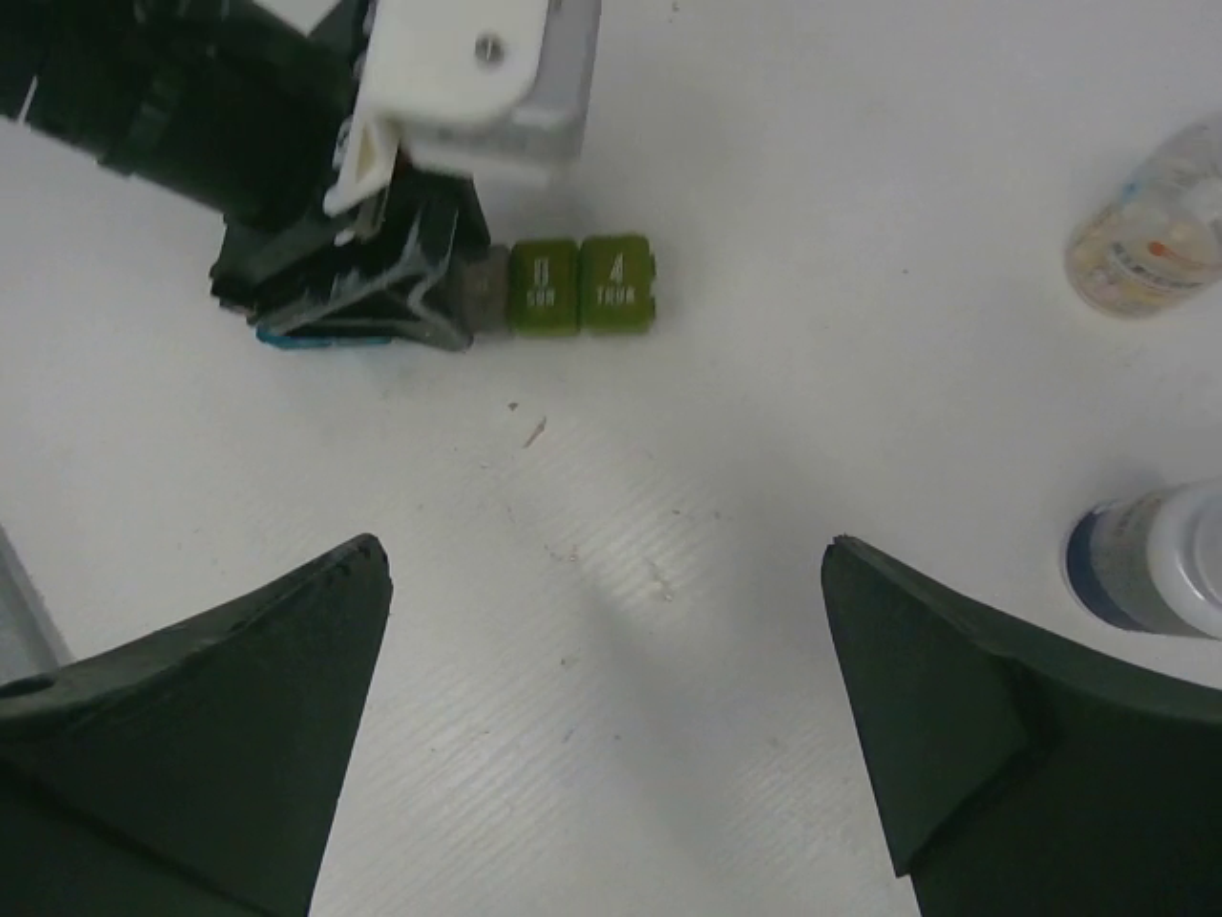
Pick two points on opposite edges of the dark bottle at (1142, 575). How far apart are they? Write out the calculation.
Actual size ≈ 4.7 cm
Endpoints: (1142, 497), (1142, 631)
Size in the image = 631 − 497 = 134 px
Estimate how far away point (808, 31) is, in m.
0.34
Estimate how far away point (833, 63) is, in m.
0.34
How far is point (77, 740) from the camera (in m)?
0.06
